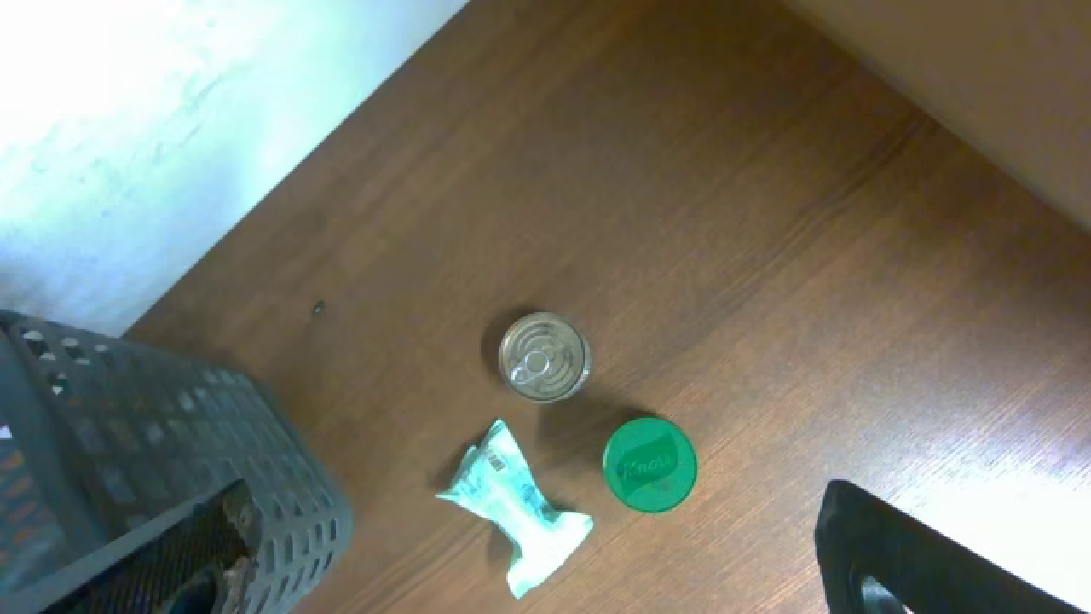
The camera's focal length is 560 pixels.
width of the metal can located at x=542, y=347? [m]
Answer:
0.079 metres
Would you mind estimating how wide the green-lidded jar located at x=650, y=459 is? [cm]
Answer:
6.4 centimetres
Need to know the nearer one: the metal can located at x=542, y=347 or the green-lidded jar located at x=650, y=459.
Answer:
the green-lidded jar
